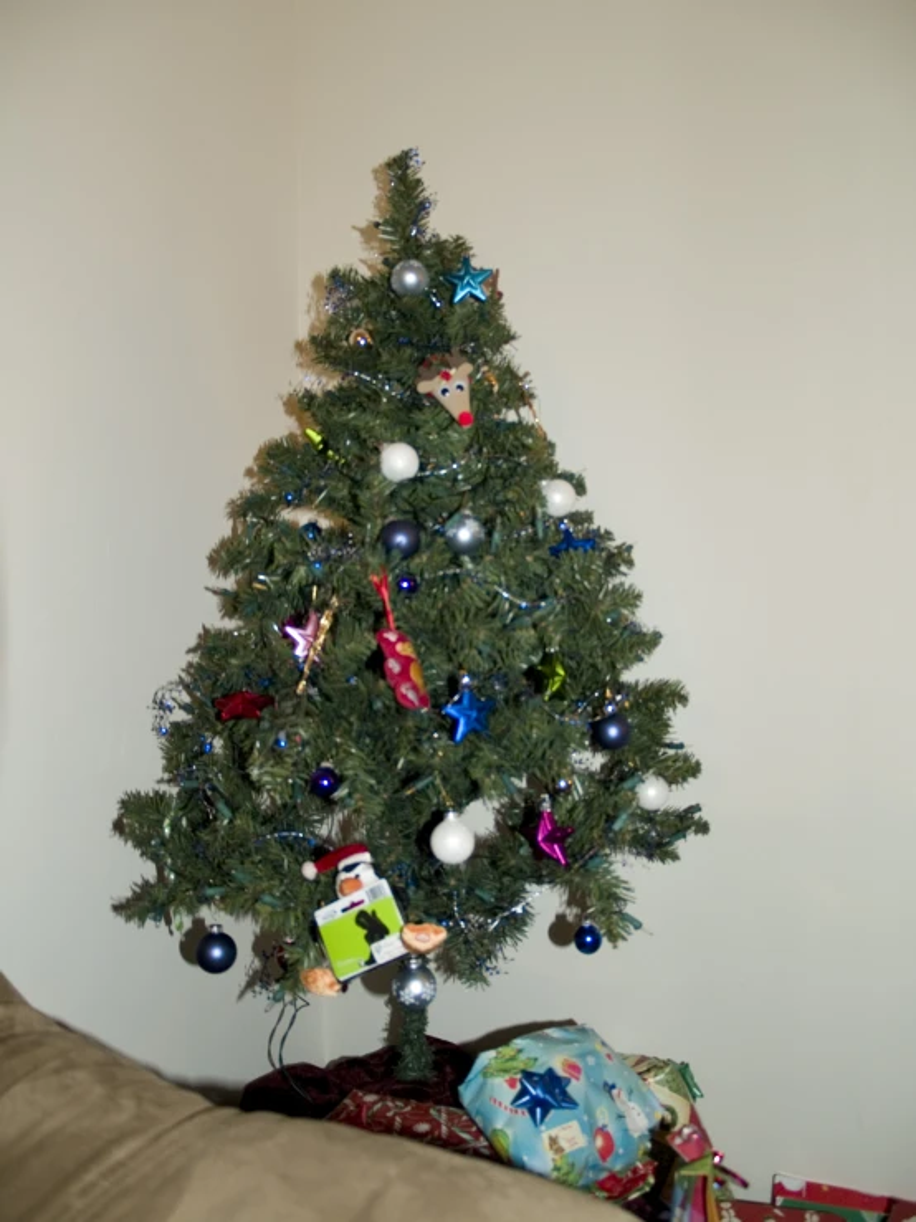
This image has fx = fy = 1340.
straight-line distance the red ornament at pixel column 400, row 657 to the wrapped present at pixel column 564, row 1108	0.60 metres
the christmas tree at pixel column 414, row 660 depth	1.67 metres
the christmas tree at pixel column 414, row 660 to the reindeer ornament at pixel column 448, row 386 straight line	0.37 metres
direct distance point column 769, row 478–the red wrapped gift at pixel column 414, row 1121	1.07 metres
the red wrapped gift at pixel column 414, row 1121 depth	1.75 metres
measured distance point column 235, row 316 to point column 316, row 695	0.78 metres
